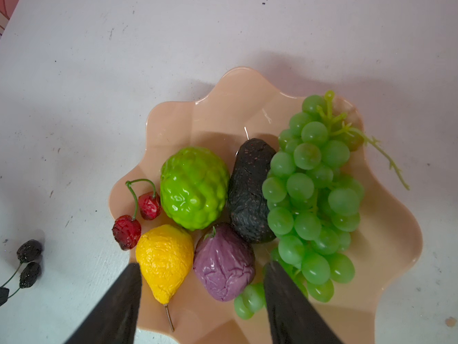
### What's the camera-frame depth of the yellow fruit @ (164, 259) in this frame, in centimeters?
19.6 cm

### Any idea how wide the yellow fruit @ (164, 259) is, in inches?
2.0 in

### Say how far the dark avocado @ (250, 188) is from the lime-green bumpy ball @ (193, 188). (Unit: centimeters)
5.0 cm

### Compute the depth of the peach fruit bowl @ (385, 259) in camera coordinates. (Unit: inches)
6.5 in

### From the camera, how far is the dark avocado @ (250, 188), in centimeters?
20.2 cm

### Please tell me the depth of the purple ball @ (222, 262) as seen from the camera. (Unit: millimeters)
193 mm

